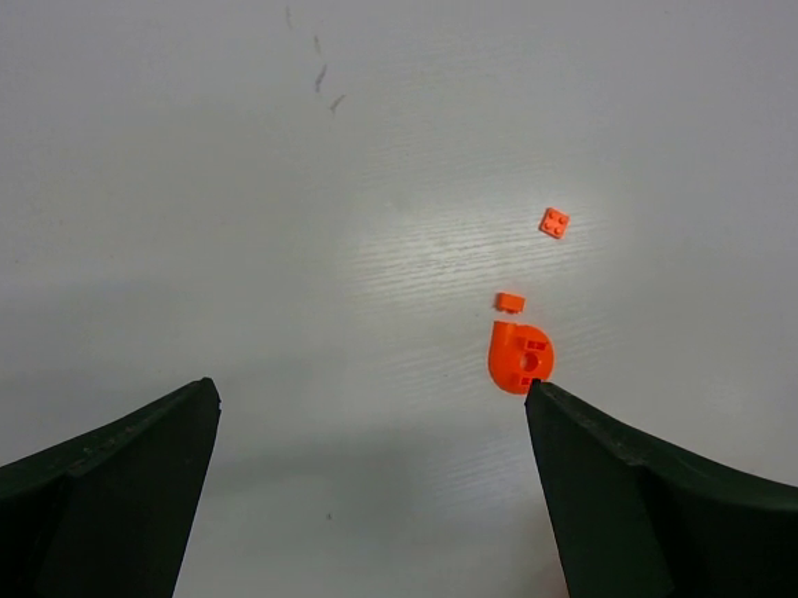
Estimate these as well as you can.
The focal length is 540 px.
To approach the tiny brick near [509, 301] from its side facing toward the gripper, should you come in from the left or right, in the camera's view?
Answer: Left.
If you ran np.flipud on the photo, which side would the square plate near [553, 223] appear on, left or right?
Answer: Right.
